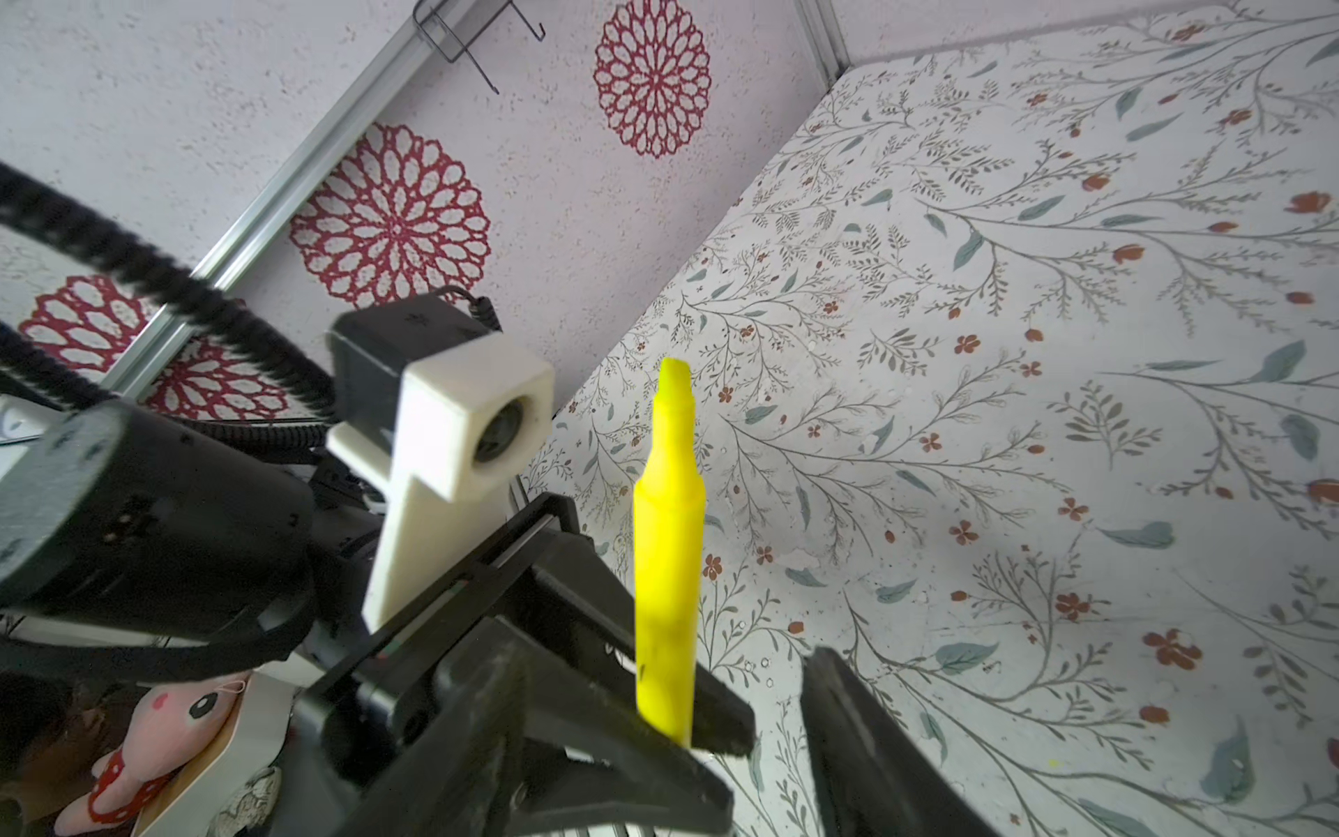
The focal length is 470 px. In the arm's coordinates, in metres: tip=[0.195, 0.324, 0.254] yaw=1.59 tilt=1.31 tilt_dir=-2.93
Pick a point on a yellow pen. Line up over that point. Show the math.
Yellow pen: pixel (665, 566)
Spot straight below the gripper: (948, 801)
Error right in the picture ≈ 0.007 m, after correcting for the viewing angle (in raw pixels, the point is left of the landing spot)
Error up in the picture ≈ 0.017 m
Picture right, in the arm's axes = (cos(yaw), sin(yaw)) = (cos(1.59), sin(1.59)) = (-0.019, 1.000)
Picture up, in the arm's axes = (-sin(yaw), cos(yaw)) = (-1.000, -0.019)
Move = error right × picture right + error up × picture up = 0.007 × (-0.019, 1.000) + 0.017 × (-1.000, -0.019) = (-0.017, 0.007) m
New position = tip + move = (0.195, 0.324) + (-0.017, 0.007) = (0.178, 0.331) m
Length of the move = √((-0.017)² + 0.007²) = 0.018 m
Already lined up (within 0.02 m)? 0.018 < 0.02, so yes
